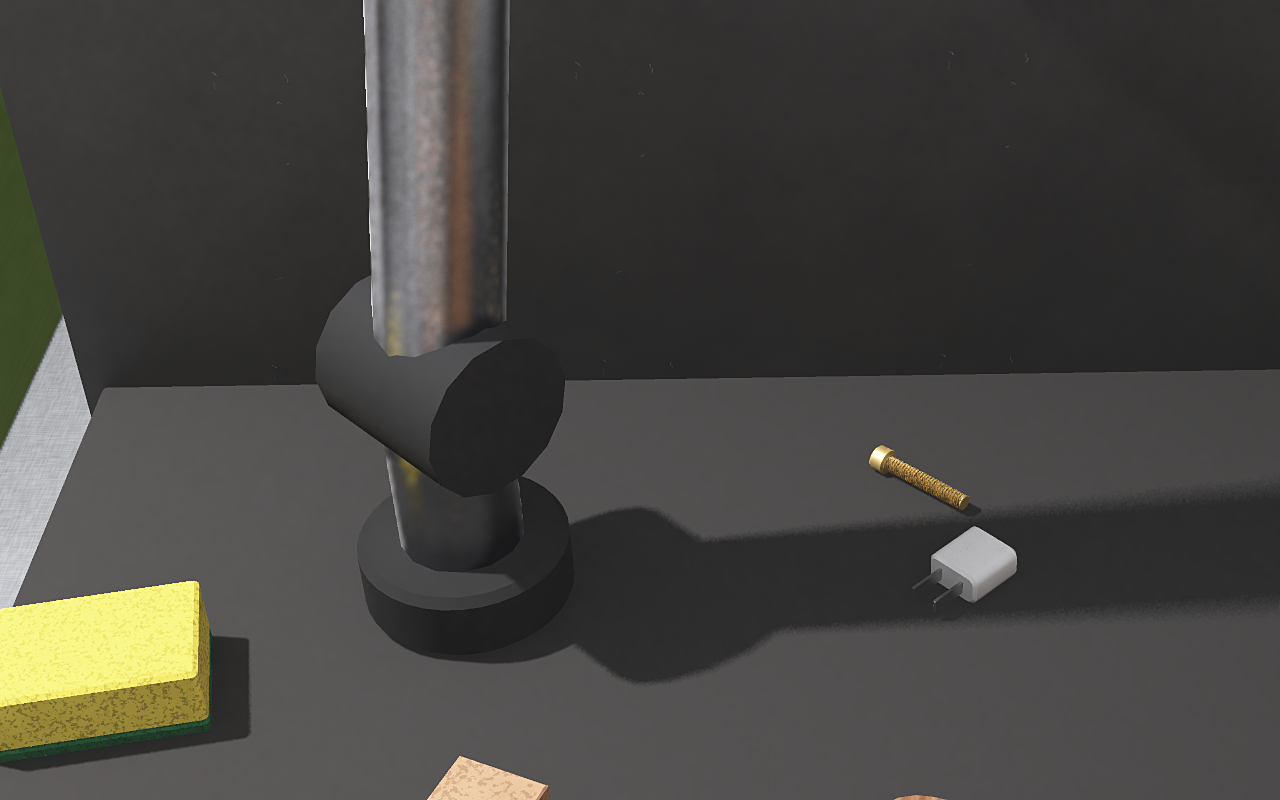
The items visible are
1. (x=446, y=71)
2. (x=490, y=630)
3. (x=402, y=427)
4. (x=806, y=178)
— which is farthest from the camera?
(x=806, y=178)

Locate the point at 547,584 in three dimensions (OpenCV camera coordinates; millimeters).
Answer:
(-42, 83, 977)

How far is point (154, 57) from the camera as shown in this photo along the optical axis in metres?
1.03

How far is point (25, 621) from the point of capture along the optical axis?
0.96 meters

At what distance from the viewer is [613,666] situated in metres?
0.97

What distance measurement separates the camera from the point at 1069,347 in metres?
1.11

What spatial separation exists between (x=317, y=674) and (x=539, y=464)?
0.17 metres

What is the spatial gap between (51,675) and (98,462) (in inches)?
7.71

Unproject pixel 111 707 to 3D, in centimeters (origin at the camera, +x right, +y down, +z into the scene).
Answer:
(-22.8, 13.2, 93.5)

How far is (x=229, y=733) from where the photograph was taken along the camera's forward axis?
951 mm

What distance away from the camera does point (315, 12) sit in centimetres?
101.6

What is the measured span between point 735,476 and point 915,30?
0.23m

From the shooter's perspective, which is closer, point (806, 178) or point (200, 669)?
point (200, 669)

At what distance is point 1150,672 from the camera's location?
945 millimetres

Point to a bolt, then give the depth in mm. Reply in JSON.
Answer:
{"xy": [916, 477], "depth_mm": 1047}

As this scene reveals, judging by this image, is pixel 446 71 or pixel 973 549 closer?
pixel 446 71

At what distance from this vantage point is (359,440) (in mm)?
1111

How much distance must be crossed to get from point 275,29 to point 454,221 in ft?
0.68
